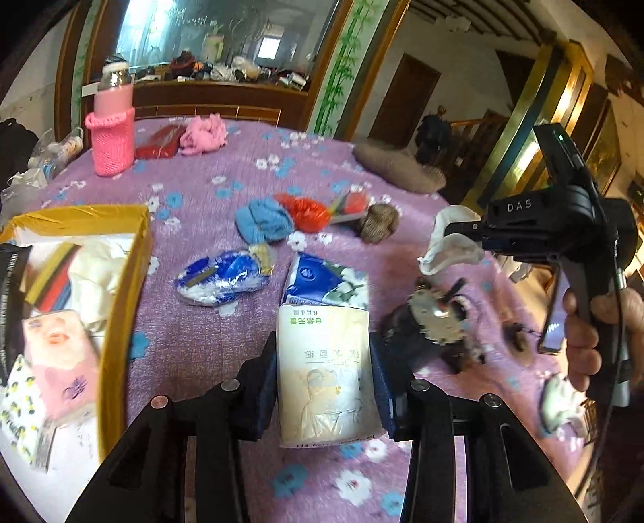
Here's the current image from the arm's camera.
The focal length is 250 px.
Distance of the pale yellow tissue pack at (326,374) from the lens? around 9.7 centimetres
Quick check: how far is the purple flowered cloth at (226,326) from pixel (457,325)? around 18.8 centimetres
Find the real distance, not the image one, between the blue tissue pack at (326,282) and the blue cloth at (262,221). around 8.5 centimetres
Please tell me the depth of pixel (310,396) as seen from the camera. around 9.1 centimetres
Who's closer to the camera, the red bag at (308,211) or the purple flowered cloth at (226,326)? the purple flowered cloth
What is the distance between the pale yellow tissue pack at (326,374) and the yellow box at (121,306), measured point to point? around 14.5 centimetres
